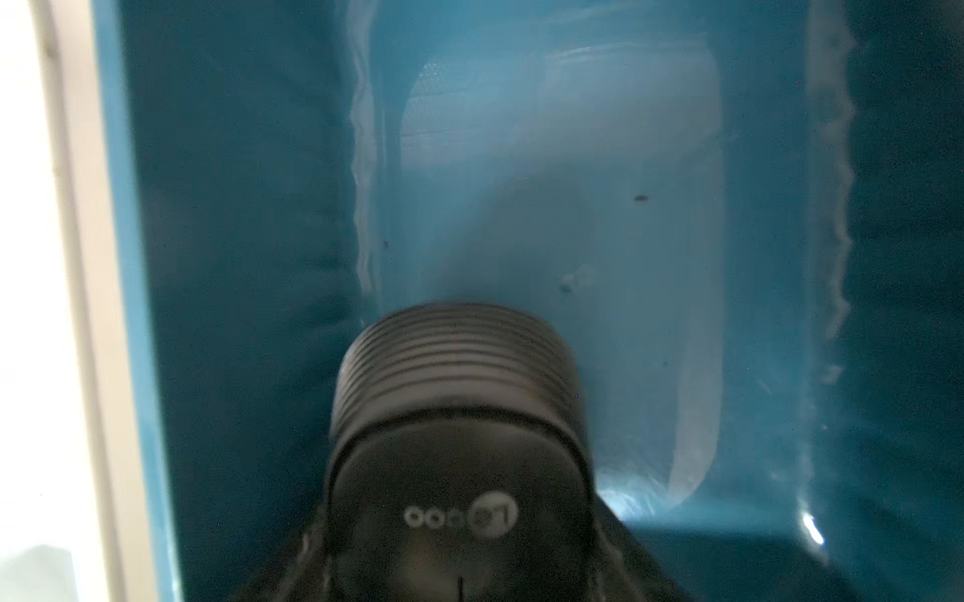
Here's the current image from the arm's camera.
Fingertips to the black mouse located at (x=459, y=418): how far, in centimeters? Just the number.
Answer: 4.4
